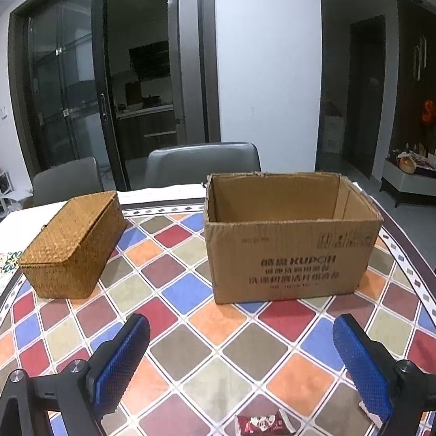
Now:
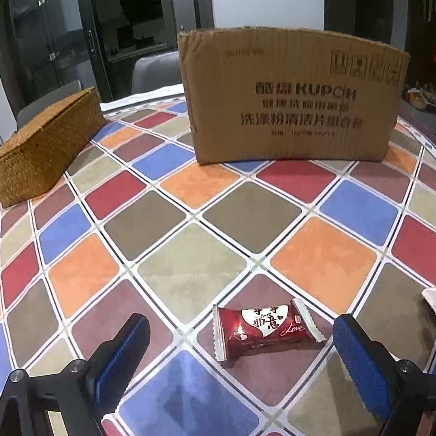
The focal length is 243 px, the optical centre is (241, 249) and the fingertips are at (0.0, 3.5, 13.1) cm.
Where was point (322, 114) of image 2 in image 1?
[308, 274]
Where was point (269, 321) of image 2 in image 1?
[265, 423]
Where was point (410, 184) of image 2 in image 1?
[374, 311]
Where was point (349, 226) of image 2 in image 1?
[319, 358]
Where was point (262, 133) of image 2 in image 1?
[263, 287]
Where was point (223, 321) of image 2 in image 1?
[240, 423]
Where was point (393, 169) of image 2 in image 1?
[362, 298]
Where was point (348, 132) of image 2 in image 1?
[327, 281]
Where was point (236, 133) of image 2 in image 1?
[245, 287]
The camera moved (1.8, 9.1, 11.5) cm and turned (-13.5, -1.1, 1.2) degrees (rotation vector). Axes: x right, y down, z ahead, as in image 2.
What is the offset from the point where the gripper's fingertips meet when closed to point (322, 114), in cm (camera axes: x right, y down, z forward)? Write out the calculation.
In image 1: (308, 274)
Lens distortion: too large to triangulate
Estimated depth ≈ 20.8 cm
Right of the camera ≈ 8.2 cm
Down from the camera ≈ -13.6 cm
Offset = (right, down, depth) − fingertips = (8.2, -13.6, 20.8) − (0.0, 3.5, 13.1) = (8.2, -17.1, 7.7) cm
Between the fingers? no
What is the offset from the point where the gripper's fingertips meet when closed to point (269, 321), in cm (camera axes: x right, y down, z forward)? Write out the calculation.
In image 1: (265, 423)
Lens distortion: too large to triangulate
Estimated depth ≈ 13.2 cm
Right of the camera = (x − centre x) × depth / focal length = (269 − 241) × 13.2 / 243 = 1.5 cm
Down from the camera = (y − centre y) × depth / focal length = (321 − 249) × 13.2 / 243 = 3.9 cm
Offset = (right, down, depth) − fingertips = (1.5, 3.9, 13.2) − (0.0, 3.5, 13.1) = (1.5, 0.4, 0.1) cm
Between the fingers? yes
